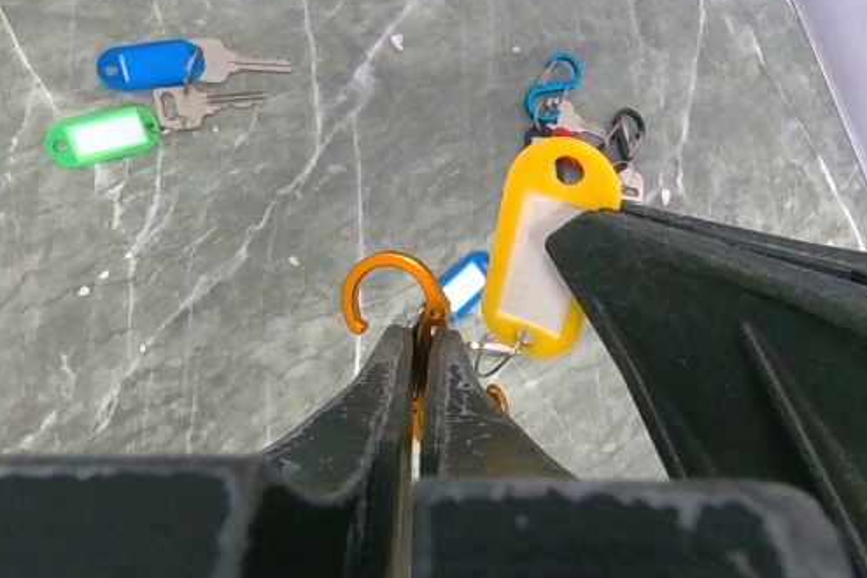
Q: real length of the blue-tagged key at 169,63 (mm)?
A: Approx. 48 mm
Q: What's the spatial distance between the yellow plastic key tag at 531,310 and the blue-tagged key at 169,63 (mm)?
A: Approx. 265 mm
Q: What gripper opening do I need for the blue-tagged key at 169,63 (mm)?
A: Approx. 22 mm
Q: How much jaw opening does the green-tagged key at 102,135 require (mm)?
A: Approx. 23 mm
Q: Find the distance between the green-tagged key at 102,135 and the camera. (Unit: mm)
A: Approx. 314 mm
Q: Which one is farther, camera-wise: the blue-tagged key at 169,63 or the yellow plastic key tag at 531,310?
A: The blue-tagged key
